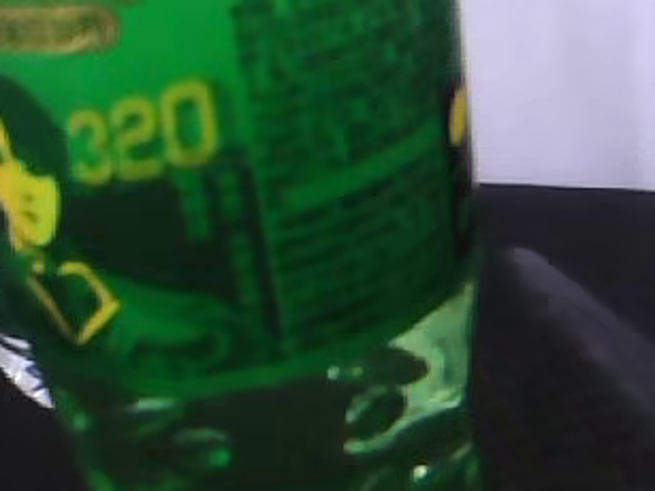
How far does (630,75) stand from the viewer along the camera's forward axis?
0.949 feet

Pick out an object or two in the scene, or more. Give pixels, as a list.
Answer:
- sprite (184, 80)

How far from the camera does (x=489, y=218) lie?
266 mm

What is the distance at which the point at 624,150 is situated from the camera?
301 mm

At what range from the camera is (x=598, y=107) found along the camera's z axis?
0.30m

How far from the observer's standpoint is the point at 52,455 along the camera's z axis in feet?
0.72
